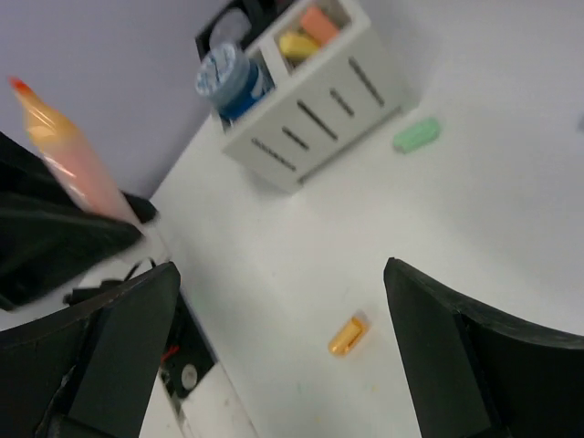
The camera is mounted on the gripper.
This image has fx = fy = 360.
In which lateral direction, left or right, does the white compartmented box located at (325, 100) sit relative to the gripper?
right
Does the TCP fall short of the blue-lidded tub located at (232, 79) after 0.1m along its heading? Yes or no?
yes
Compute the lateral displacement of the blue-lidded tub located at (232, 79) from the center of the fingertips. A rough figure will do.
5cm left
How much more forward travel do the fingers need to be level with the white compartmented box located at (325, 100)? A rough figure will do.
24cm
